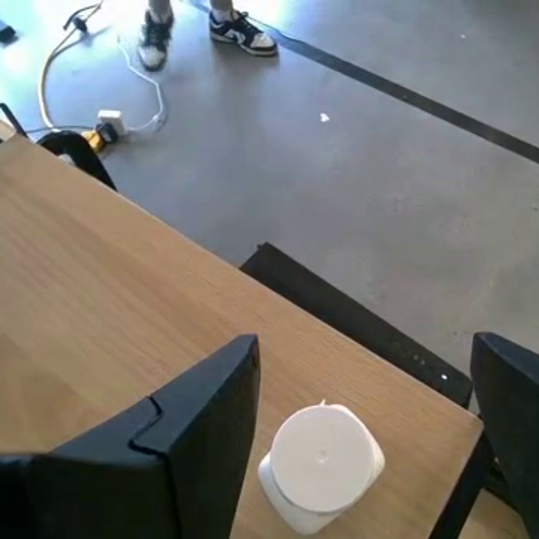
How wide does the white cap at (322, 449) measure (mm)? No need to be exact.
38

